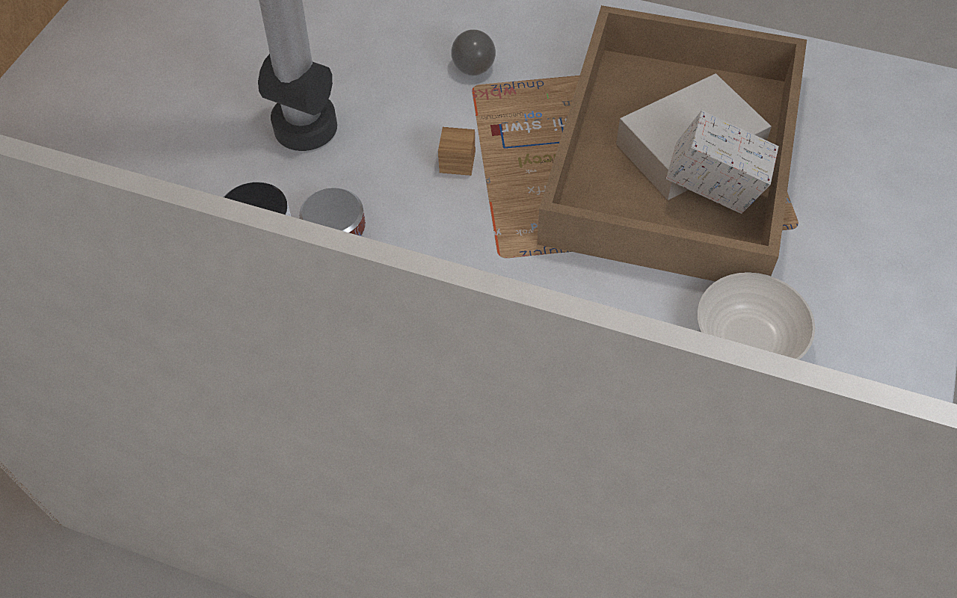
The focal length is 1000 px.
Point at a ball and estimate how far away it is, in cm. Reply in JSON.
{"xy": [473, 52], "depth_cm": 145.6}
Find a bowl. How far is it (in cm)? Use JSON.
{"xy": [757, 314], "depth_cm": 125.6}
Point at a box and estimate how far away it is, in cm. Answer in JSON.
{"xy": [722, 162], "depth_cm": 125.2}
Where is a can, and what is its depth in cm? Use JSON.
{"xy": [335, 210], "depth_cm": 132.1}
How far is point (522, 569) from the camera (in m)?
1.282
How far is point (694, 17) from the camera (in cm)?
157.4
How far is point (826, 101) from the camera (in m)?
1.468
